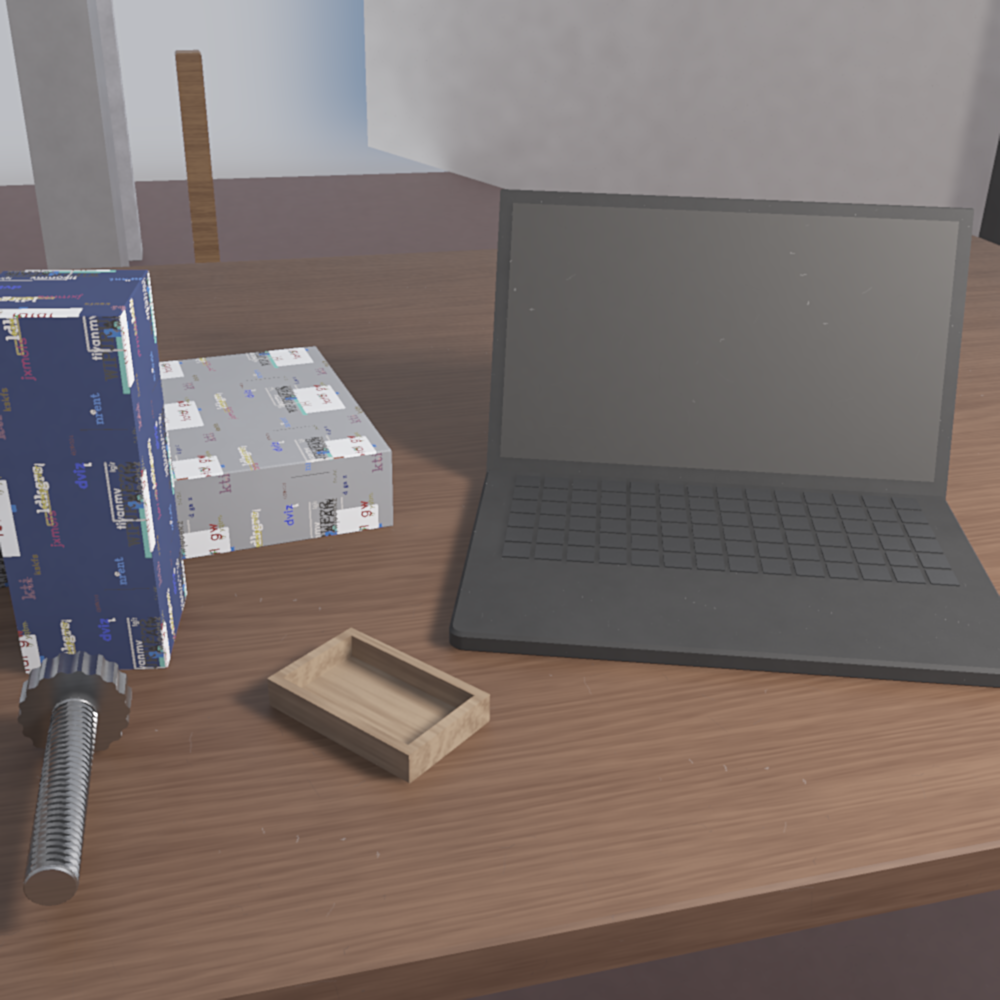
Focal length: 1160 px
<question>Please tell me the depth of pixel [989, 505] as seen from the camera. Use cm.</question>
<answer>78.4</answer>
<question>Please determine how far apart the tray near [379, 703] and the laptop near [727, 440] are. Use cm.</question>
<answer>32.6</answer>
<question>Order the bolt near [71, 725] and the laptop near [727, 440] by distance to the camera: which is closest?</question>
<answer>bolt</answer>
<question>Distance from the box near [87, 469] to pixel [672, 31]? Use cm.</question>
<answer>378.2</answer>
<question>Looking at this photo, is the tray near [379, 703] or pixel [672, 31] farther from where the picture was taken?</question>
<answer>pixel [672, 31]</answer>
